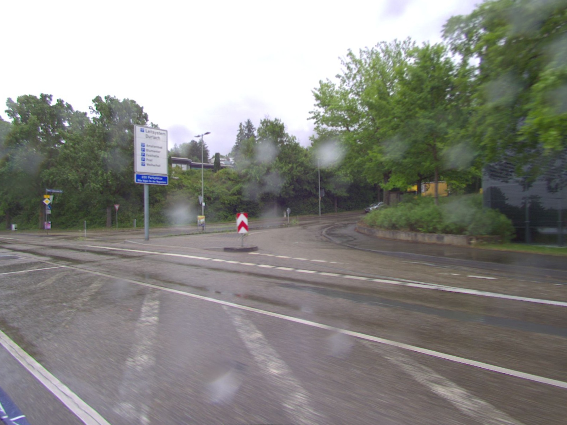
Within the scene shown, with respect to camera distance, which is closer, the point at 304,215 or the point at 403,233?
the point at 403,233

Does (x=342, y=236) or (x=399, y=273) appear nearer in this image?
(x=399, y=273)

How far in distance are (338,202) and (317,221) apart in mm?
5375

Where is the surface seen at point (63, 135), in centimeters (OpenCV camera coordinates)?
(-2599, -890, 4071)

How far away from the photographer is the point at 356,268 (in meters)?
9.42

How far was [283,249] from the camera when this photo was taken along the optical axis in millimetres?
14904

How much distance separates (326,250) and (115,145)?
33573 millimetres

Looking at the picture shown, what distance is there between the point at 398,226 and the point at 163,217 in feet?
112

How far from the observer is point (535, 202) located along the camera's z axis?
18.4 metres

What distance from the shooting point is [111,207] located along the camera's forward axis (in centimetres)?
4568

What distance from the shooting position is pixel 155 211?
44134 millimetres

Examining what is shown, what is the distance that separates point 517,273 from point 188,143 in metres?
16.0

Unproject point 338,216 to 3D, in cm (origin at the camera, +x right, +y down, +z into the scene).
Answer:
(803, 54, 5195)

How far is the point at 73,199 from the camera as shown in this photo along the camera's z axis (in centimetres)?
4972

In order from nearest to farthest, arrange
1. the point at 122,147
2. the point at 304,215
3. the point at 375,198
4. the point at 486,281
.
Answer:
the point at 486,281 → the point at 122,147 → the point at 304,215 → the point at 375,198

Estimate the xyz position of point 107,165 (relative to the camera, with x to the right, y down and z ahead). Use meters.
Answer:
(-19.54, -5.09, 38.45)

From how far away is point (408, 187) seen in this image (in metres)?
23.5

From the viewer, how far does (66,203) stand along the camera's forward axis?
4732 centimetres

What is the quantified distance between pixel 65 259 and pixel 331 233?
52.5ft

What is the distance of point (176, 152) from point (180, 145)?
46 cm

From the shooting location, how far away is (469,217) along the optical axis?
14201 mm

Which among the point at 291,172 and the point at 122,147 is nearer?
the point at 122,147

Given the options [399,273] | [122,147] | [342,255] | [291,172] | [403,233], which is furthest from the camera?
[291,172]
